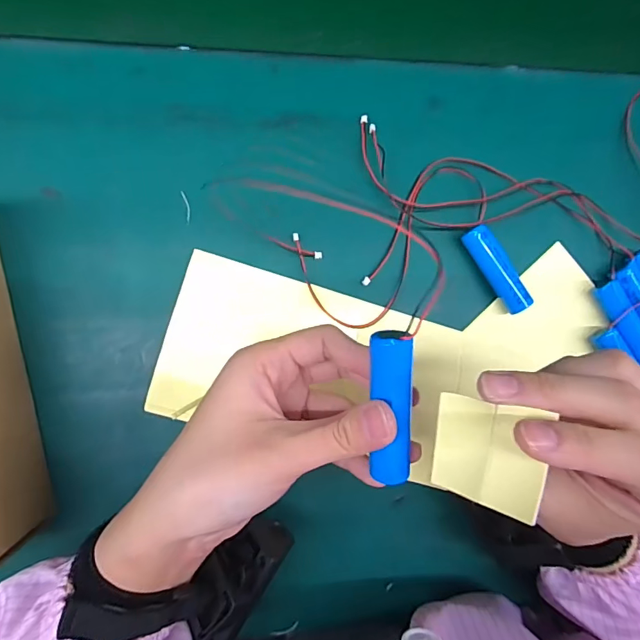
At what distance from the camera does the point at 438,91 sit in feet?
1.099

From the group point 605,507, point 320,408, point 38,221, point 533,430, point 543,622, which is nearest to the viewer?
point 533,430

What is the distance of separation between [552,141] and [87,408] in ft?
1.286

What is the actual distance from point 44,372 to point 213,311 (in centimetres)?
26.7

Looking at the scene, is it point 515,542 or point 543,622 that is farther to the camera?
point 543,622

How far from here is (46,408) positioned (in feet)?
0.955

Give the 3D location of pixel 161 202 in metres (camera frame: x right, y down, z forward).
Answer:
(-0.105, -0.078, 0.302)

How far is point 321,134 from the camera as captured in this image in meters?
0.313

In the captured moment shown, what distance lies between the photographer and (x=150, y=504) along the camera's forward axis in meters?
0.199

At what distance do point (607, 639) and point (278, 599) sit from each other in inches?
7.78

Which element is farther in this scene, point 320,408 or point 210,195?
point 210,195

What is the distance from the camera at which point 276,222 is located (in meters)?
0.309

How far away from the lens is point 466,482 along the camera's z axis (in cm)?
17.4

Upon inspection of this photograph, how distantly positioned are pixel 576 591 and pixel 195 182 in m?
0.341

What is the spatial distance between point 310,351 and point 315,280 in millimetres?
102

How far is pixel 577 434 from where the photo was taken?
5.85 inches

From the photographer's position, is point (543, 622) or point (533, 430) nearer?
point (533, 430)

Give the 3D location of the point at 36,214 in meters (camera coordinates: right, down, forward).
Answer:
(-0.179, -0.067, 0.290)

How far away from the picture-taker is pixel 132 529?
199 mm

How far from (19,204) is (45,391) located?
0.119 meters

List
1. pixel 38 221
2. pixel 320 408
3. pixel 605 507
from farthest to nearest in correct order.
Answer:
pixel 38 221, pixel 320 408, pixel 605 507

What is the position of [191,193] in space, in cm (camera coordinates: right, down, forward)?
(-8.5, -8.4, 30.5)

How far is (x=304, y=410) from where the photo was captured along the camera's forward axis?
23.4 cm
